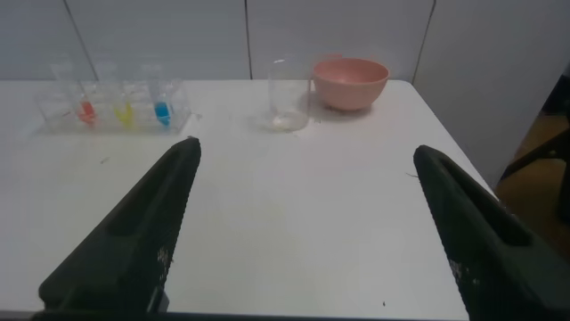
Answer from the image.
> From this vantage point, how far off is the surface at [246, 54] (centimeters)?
68.5 centimeters
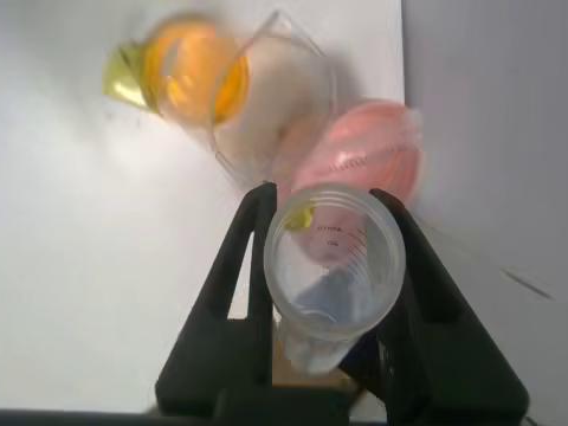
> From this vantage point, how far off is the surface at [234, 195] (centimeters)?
34.2 centimeters
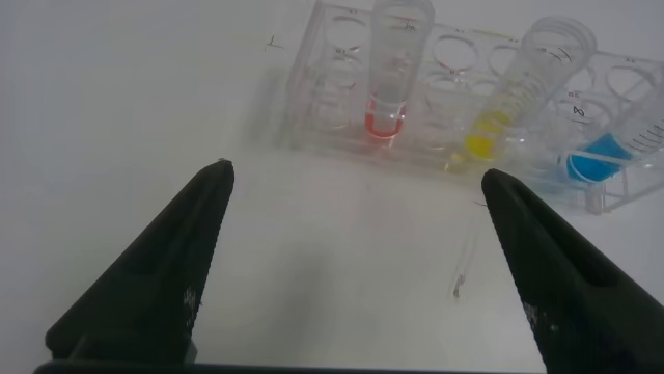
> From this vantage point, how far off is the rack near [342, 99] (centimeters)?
28.6 centimeters
